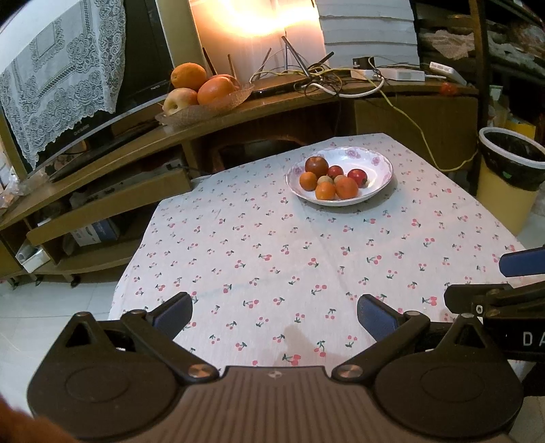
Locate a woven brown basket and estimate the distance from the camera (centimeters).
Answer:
(204, 111), 46.4 centimeters

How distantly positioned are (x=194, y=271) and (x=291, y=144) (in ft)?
1.35

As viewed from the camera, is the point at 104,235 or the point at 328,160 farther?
the point at 104,235

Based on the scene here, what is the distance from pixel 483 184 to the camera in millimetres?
558

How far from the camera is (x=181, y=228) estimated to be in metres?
0.44

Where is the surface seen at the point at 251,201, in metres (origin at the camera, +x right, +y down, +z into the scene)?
(-0.041, -0.062, 0.451)

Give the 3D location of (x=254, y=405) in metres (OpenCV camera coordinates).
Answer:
(-0.005, 0.038, 0.048)

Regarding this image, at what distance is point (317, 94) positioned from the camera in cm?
49.4

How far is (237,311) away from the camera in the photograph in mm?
280

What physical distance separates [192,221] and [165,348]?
0.40m

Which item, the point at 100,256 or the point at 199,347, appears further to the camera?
the point at 100,256

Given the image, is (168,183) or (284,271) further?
(168,183)

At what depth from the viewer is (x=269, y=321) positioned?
26.3cm

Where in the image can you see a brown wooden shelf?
[136, 136]

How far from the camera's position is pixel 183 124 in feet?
1.60

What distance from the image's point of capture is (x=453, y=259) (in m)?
0.25

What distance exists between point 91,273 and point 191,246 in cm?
76.1

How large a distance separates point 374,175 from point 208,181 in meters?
0.35

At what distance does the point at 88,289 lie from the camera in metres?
0.76
